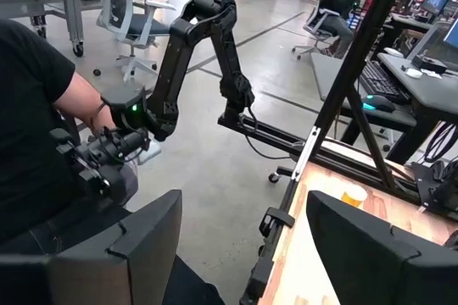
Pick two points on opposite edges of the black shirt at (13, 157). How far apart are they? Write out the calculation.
Real size ≈ 42.1 cm
Edge pixels: (13, 21), (13, 236)
Apparent size = 236 - 21 = 215 px
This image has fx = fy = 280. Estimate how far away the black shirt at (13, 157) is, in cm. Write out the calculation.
Depth = focal length × real size / apparent size = 280 × 42.1 / 215 = 54.8 cm
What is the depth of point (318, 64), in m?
1.382
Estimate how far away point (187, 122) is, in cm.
254.6
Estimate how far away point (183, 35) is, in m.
0.537
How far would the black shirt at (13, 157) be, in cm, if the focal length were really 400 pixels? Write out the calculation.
Depth = focal length × real size / apparent size = 400 × 42.1 / 215 = 78.3 cm
